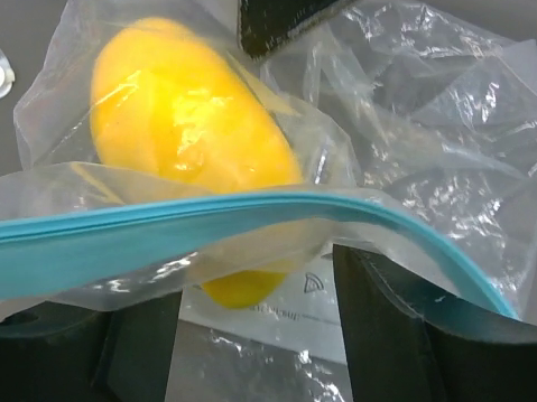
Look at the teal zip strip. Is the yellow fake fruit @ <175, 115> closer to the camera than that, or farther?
farther
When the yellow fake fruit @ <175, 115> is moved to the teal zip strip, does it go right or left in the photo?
left
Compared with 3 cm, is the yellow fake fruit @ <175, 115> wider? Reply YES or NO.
YES
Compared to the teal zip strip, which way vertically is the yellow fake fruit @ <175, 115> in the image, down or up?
up
